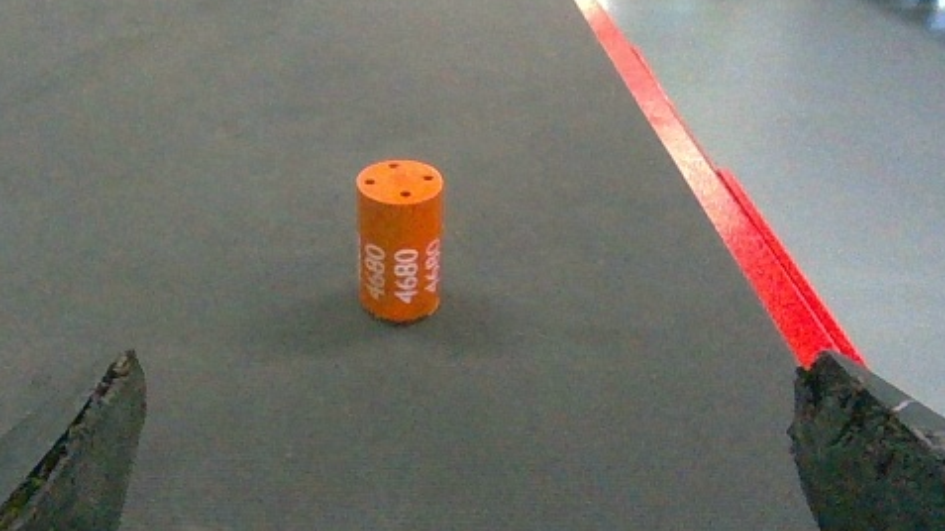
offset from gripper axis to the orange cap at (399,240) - 1 centimetre left and 15 centimetres down
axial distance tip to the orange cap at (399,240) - 27 centimetres
